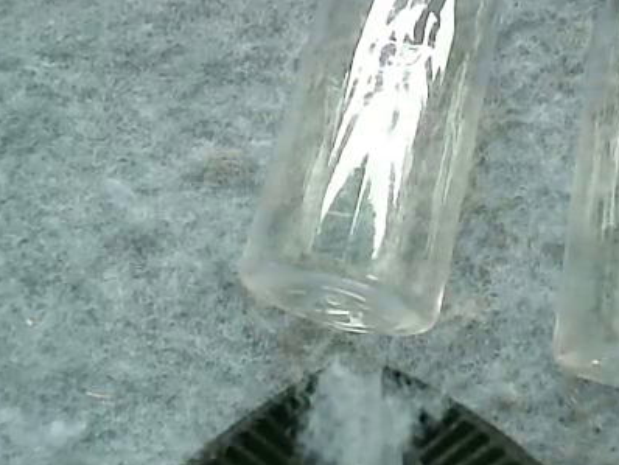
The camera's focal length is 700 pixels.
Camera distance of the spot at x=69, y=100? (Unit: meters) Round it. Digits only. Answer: 0.20
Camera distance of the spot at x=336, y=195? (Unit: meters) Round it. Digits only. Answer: 0.14
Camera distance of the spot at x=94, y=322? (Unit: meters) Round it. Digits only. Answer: 0.17
